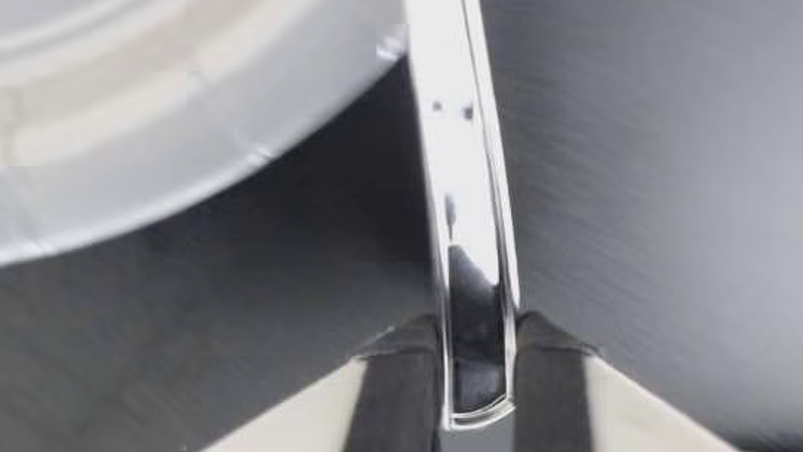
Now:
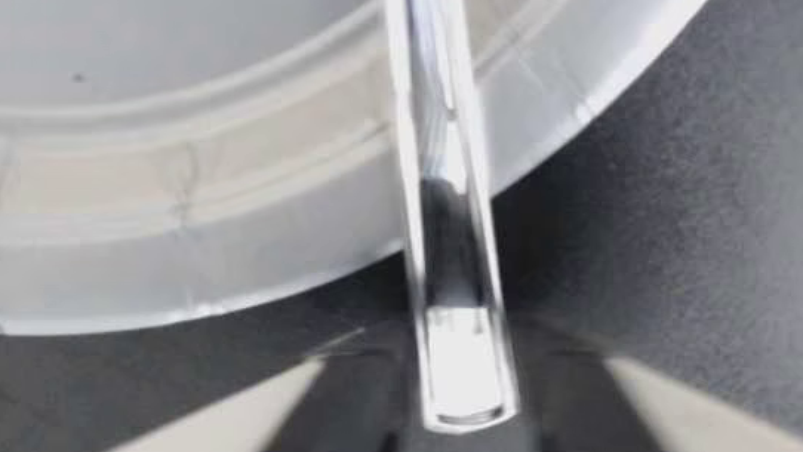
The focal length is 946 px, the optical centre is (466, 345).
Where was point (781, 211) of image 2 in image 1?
[592, 153]
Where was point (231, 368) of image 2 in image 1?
[74, 317]
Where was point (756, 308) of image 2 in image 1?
[576, 247]
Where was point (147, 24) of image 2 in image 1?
out of view
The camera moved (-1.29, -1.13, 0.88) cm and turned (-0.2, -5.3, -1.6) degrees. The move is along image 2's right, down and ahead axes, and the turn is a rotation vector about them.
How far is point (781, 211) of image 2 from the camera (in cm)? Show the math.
Match in image 1: (592, 153)
Lens distortion: small
Corrected for the turn = (592, 153) rotated by (0.2, 5.3, 1.6) degrees = (688, 151)
Disparity in x = 688 - 781 = -93 px
Pixels from centre = 688 - 466 = 222 px
Depth = (focal length * move right - pixels from centre * move ahead) / disparity = (946 * (-1.29) - 222 * 0.88) / (-93) = (-1220.34 - 195.36) / (-93) = -1415.7 / (-93) = 15.2 cm
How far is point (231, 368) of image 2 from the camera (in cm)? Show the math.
Match in image 1: (74, 317)
Lens distortion: small
Corrected for the turn = (74, 317) rotated by (0.2, 5.3, 1.6) degrees = (174, 305)
Disparity in y = 305 - 368 = -63 px
Pixels from centre = 305 - 345 = -40 px
Depth = (focal length * move down - pixels from centre * move ahead) / disparity = (946 * (-1.13) - (-40) * 0.88) / (-63) = (-1068.98 - (-35.2)) / (-63) = -1033.78 / (-63) = 16.4 cm
